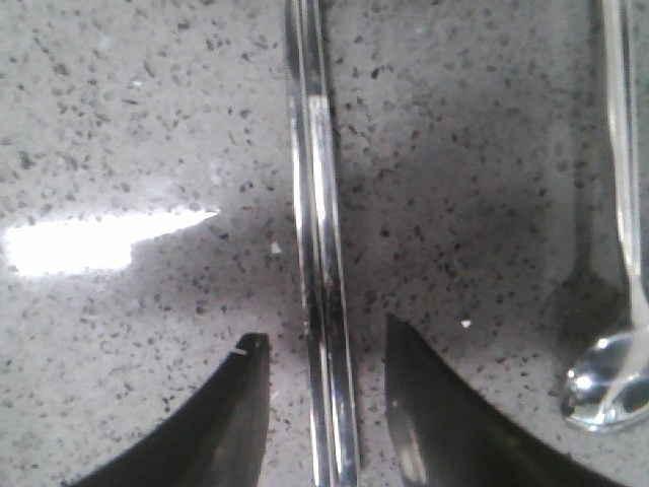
**Locate the long-handled spoon and estimate the distance from the camera (mm).**
608,381, 141 millimeters

**Can you tell how far the surface at 121,90 is from the camera? Use mm. Reply in plain English.**
It's 124 millimeters away.

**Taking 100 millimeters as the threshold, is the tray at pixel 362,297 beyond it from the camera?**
No tray in view, so I can't say.

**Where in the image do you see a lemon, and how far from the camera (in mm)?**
There isn't a lemon in this view.

